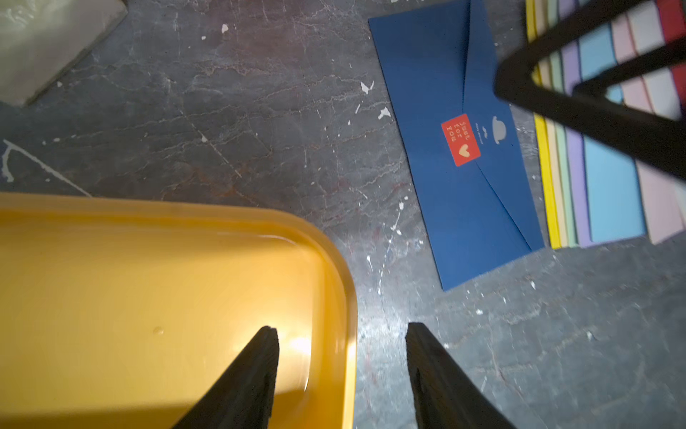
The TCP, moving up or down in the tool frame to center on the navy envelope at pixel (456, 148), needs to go 1.4 inches up.
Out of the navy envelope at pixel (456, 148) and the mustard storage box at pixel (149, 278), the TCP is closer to the mustard storage box.
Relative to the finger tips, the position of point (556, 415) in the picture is lower.
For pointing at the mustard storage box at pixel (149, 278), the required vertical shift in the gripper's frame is down.
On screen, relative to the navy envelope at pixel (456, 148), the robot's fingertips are lower.
